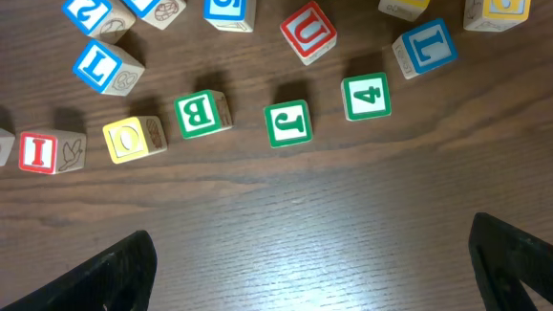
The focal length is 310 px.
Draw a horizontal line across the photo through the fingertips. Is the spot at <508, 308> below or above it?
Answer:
below
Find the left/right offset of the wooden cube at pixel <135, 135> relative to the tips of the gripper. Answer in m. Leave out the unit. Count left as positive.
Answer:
0.125
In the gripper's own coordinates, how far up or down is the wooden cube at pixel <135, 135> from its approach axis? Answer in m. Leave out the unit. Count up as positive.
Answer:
-0.023
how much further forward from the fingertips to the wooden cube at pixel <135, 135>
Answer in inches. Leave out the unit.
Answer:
5.3
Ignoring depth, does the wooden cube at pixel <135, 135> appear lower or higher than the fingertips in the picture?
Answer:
higher
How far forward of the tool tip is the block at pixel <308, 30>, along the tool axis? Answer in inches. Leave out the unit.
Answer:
6.1
